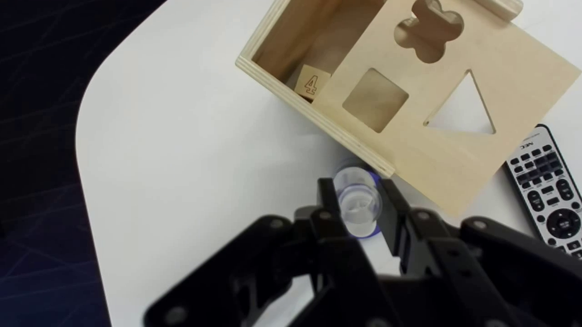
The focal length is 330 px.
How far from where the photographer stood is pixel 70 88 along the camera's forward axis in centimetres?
122.6

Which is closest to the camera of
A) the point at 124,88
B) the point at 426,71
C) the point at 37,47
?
the point at 426,71

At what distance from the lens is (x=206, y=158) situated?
404 millimetres

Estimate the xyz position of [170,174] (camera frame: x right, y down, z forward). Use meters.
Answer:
(-0.152, 0.012, 0.411)

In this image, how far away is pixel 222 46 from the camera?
1.280ft

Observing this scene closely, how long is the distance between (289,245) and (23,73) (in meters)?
1.557

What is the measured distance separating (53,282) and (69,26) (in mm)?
964

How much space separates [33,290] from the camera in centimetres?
129.9

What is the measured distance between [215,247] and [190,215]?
0.167 feet

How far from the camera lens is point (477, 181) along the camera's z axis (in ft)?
0.793

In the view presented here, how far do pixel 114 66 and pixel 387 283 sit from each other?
42.6 cm

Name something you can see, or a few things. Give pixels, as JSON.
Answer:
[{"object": "clear cap", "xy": [362, 204]}]

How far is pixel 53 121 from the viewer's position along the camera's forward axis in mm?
1244

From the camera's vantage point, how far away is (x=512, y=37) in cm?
22.9

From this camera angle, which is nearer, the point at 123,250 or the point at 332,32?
the point at 332,32

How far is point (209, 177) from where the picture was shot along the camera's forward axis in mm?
405

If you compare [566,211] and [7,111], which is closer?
[566,211]

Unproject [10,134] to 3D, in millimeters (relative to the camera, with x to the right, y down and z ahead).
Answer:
(-1081, -116, 1272)
